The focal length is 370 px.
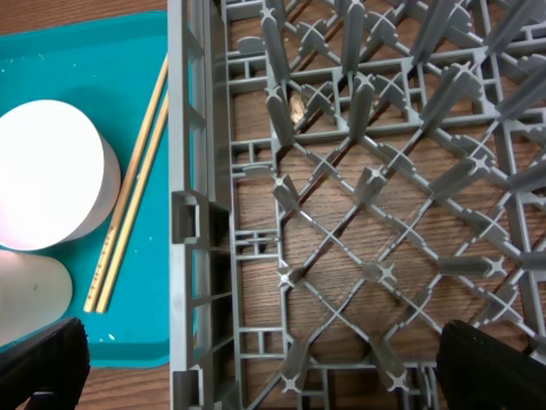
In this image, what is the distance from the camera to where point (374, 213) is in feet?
0.924

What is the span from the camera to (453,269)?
0.783 ft

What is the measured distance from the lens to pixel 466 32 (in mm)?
276

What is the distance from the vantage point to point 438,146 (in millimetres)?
284

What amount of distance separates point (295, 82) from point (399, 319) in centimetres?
19.7

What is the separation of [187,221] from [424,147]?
188 mm

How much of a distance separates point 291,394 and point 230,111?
0.223m

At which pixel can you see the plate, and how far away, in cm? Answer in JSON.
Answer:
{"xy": [44, 171], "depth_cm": 30.7}

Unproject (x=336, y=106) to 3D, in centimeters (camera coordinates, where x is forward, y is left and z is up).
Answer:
(28.3, -4.8, 7.5)

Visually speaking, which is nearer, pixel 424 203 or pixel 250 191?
pixel 424 203

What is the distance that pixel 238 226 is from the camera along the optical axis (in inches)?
11.48

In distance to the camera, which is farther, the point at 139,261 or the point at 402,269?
the point at 139,261

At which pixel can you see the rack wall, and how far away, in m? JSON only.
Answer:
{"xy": [190, 228], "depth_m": 0.218}

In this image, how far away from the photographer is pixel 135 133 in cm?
32.5

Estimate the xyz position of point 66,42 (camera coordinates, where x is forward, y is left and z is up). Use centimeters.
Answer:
(34.9, 20.0, 15.7)

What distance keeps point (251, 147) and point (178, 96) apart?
87 mm

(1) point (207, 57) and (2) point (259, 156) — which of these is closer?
(1) point (207, 57)

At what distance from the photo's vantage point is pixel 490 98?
0.277 metres

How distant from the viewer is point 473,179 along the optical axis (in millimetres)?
203
